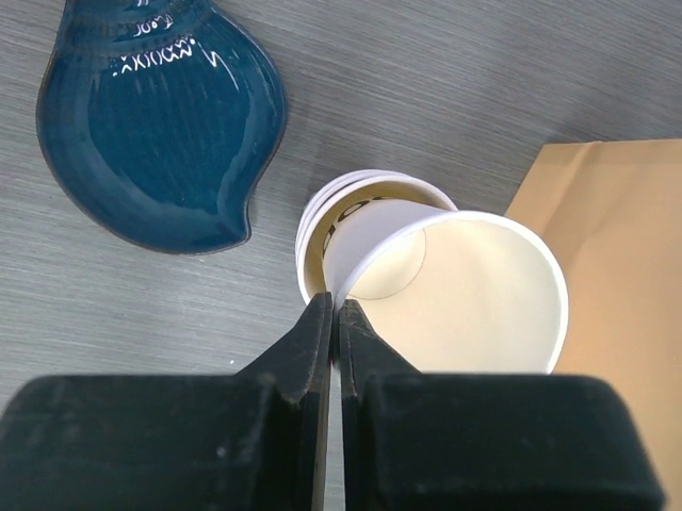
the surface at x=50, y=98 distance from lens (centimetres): 26.2
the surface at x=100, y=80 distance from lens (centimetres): 27.3
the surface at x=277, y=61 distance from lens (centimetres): 31.0
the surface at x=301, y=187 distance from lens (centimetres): 33.4
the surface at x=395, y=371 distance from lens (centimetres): 8.1
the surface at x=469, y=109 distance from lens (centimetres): 34.4
